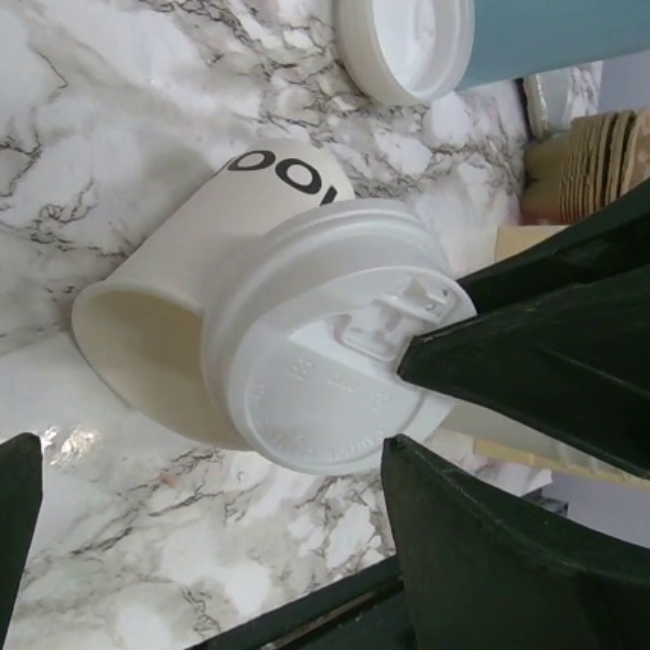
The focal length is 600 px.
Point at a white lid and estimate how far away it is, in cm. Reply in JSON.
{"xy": [315, 312], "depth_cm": 15.8}
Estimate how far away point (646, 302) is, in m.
0.148
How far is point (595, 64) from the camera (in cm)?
68.8
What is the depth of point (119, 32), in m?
0.233
